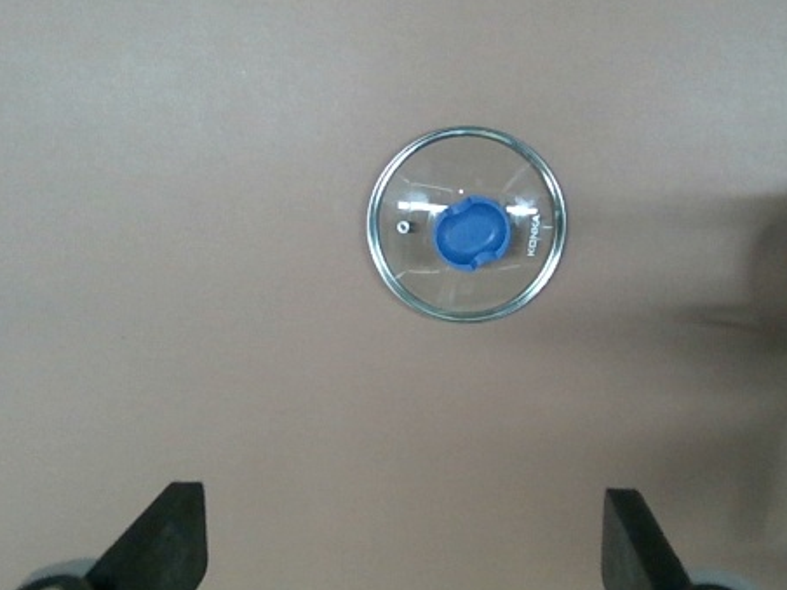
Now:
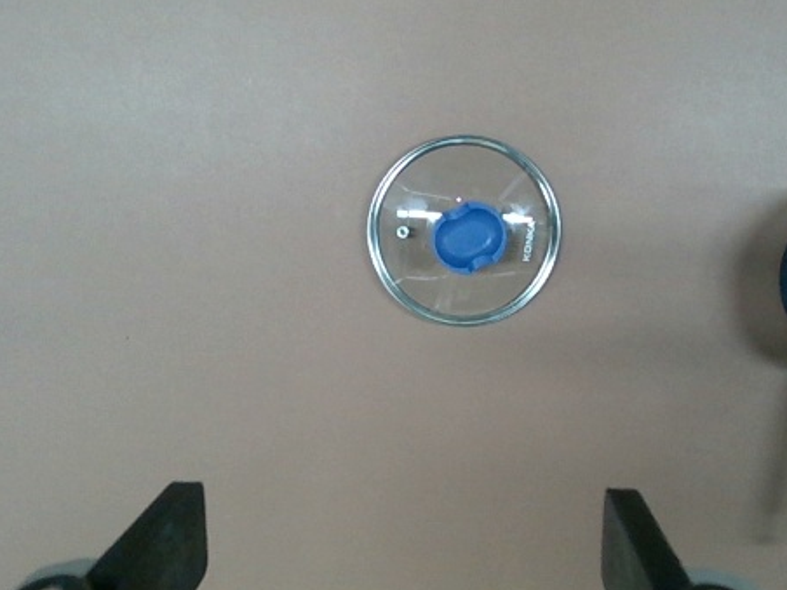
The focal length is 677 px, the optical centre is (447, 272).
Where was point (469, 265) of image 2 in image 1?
[471, 262]
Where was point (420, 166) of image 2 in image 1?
[421, 158]
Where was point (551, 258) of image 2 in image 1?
[556, 252]
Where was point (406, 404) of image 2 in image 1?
[409, 402]
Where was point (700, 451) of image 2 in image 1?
[710, 448]
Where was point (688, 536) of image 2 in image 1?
[697, 534]
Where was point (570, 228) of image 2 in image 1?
[575, 221]
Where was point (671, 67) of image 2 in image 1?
[680, 52]
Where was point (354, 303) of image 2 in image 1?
[354, 300]
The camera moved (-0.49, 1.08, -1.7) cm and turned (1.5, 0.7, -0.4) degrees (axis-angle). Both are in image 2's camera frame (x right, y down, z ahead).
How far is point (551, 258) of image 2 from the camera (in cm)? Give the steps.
In image 1: (556, 252)
Lens distortion: small
Without the rotation = (556, 252) rotated by (-1.5, -0.7, 0.4) degrees = (548, 270)
Parallax in y = 270 - 258 = 12 px
Pixels from centre = 270 - 272 = -2 px
Depth = (focal length * move down - pixels from centre * move ahead) / parallax = (677 * 1.08 - (-2) * (-1.7)) / 12 = (731.16 - 3.4) / 12 = 727.76 / 12 = 60.6 cm
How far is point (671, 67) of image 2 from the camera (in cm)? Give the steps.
In image 1: (680, 52)
Lens distortion: small
Without the rotation = (680, 52) rotated by (-1.5, -0.7, 0.4) degrees = (670, 74)
Parallax in y = 74 - 67 = 7 px, too small to triangulate
Depth by eye: about 60.0 cm
